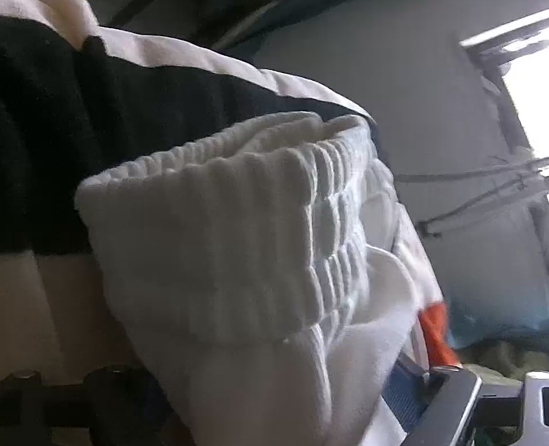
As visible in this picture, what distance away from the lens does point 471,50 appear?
138.3 cm

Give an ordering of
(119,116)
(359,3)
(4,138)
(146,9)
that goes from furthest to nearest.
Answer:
1. (359,3)
2. (146,9)
3. (119,116)
4. (4,138)

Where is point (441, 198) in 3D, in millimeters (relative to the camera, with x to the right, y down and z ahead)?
(578, -88, 1409)

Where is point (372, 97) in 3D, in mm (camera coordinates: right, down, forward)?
(365, -472, 1528)

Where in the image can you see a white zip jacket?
[258,249]

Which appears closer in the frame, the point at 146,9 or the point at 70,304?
the point at 70,304

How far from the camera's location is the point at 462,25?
1364 mm

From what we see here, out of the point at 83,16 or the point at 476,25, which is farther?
the point at 476,25

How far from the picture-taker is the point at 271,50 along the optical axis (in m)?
1.664

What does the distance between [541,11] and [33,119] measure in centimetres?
171.4

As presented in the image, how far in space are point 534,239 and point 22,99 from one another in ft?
5.269

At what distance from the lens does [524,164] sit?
1178 mm

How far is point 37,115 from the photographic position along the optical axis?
4.51 inches

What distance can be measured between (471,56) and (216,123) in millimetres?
1524

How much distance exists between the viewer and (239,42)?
160.3 cm

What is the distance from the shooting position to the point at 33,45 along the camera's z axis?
118 millimetres

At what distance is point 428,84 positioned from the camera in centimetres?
145.2

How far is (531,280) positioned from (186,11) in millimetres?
1633
